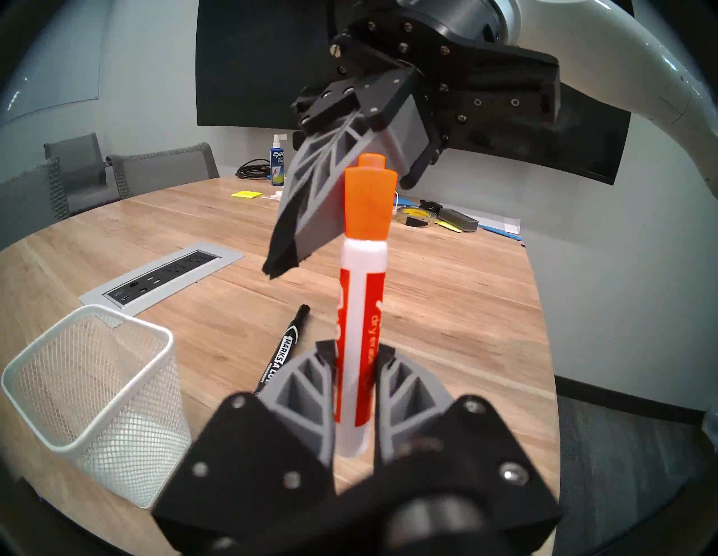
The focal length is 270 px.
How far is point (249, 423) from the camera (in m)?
0.07
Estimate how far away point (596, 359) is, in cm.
105.4
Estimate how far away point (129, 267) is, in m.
0.41
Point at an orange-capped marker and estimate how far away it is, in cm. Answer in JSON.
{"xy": [370, 184], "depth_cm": 8.9}
